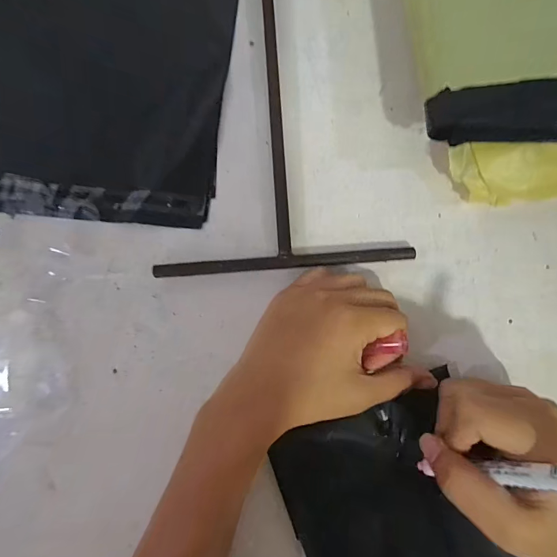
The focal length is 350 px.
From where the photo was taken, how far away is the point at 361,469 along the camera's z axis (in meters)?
0.25

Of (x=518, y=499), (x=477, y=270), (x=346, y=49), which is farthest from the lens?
(x=346, y=49)

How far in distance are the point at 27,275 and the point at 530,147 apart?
0.36 meters

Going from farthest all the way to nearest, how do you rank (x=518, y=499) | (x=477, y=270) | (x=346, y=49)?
(x=346, y=49) → (x=477, y=270) → (x=518, y=499)

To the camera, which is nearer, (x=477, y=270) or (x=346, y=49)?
(x=477, y=270)

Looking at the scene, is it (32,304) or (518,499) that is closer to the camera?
(518,499)

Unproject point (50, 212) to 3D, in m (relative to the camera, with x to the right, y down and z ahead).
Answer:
(-0.161, -0.049, 0.267)

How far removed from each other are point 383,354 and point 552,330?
0.13m

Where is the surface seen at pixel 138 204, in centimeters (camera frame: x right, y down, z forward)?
(-10.1, -5.6, 26.8)

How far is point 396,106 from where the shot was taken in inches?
10.40

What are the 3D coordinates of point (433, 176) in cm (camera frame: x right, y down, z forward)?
(11.9, -7.9, 25.6)

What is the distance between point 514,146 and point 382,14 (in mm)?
157

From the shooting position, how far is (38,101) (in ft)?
0.99

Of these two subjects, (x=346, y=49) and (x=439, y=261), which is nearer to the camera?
(x=439, y=261)

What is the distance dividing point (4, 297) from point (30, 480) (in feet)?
0.40

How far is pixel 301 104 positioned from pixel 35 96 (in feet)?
0.72

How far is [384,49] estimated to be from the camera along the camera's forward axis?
27.0cm

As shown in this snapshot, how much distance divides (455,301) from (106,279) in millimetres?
249

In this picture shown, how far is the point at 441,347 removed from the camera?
9.35 inches

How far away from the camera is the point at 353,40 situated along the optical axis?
0.905 feet

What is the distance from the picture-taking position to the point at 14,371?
10.24 inches

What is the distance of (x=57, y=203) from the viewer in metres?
0.27

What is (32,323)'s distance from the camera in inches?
10.44
